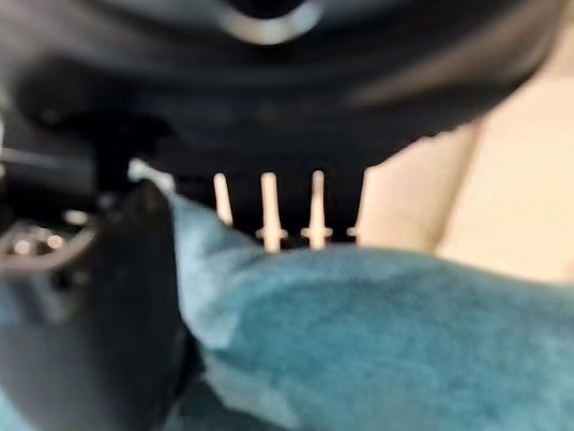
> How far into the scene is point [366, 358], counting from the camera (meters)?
Close to 0.083 m.
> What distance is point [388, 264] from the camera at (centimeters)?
Depth: 9.0 cm.
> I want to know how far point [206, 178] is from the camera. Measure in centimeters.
Around 10.5 cm.
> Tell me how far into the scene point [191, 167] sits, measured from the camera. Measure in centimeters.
8.2 cm or so.
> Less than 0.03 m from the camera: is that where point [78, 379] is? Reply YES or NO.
NO
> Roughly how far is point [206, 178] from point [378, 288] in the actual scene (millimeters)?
They're about 63 mm apart.
